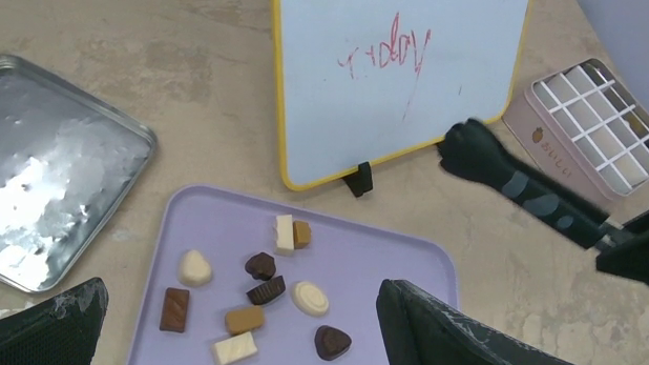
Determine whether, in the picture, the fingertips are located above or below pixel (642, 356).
The fingertips appear above pixel (642, 356) in the picture.

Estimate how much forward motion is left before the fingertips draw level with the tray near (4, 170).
About 21.1 centimetres, forward only.

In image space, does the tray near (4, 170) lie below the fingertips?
No.

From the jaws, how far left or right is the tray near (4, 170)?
23.0 centimetres to the left or so.

